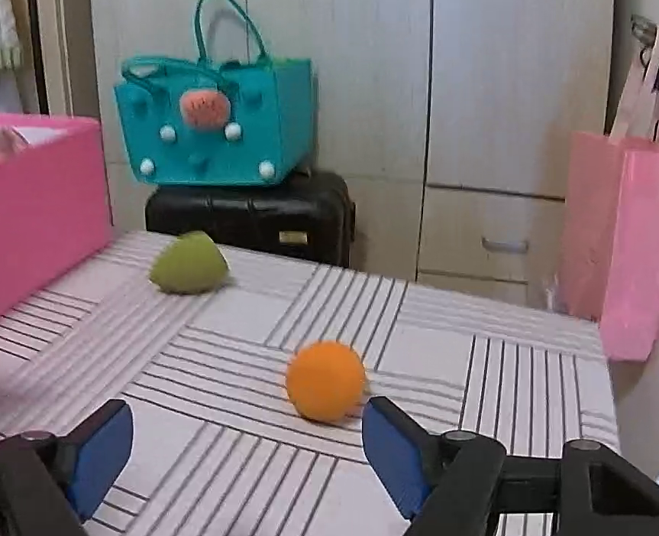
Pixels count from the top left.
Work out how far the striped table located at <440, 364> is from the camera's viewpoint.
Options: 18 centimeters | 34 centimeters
34 centimeters
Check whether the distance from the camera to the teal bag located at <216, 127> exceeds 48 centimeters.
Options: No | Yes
Yes
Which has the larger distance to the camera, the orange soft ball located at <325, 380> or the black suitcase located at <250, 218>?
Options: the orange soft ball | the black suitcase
the black suitcase
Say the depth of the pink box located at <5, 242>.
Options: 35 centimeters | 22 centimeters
35 centimeters
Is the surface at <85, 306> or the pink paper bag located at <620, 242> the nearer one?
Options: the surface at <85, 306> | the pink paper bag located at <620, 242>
the surface at <85, 306>
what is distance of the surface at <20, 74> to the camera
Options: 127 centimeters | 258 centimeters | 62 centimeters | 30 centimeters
127 centimeters
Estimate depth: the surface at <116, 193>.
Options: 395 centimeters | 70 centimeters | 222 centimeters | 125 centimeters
125 centimeters
